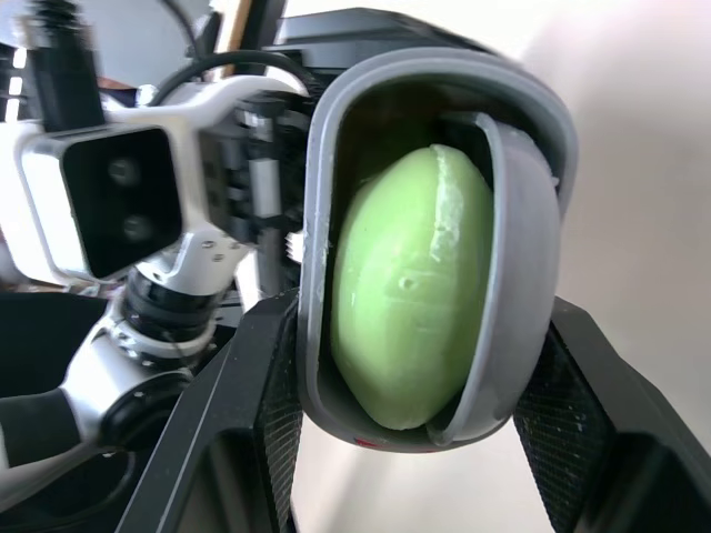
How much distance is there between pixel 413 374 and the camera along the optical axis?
6.2 cm

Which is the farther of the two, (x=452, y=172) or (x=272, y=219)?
(x=272, y=219)

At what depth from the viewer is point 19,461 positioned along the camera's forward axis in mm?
266

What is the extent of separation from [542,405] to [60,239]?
131mm

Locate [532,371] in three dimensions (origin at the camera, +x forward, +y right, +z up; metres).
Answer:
(0.067, 0.027, -0.016)

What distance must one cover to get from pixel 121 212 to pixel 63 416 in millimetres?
226

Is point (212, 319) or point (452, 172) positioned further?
point (212, 319)

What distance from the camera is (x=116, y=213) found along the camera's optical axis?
13.3 cm

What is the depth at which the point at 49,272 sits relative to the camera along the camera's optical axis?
129 mm

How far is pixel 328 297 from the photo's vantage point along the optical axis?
69 mm

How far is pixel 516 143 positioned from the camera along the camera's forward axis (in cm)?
6.2

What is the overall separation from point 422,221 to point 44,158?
0.108 meters

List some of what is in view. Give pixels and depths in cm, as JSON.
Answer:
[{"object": "green soap bar", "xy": [411, 300], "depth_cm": 5.8}]

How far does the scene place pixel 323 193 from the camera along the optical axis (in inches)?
2.59

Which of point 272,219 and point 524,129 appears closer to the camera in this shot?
point 524,129

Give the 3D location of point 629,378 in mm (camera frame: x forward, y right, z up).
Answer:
(60, 38, -15)

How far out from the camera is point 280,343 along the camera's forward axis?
6.6 cm

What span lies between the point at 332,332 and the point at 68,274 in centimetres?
10.2
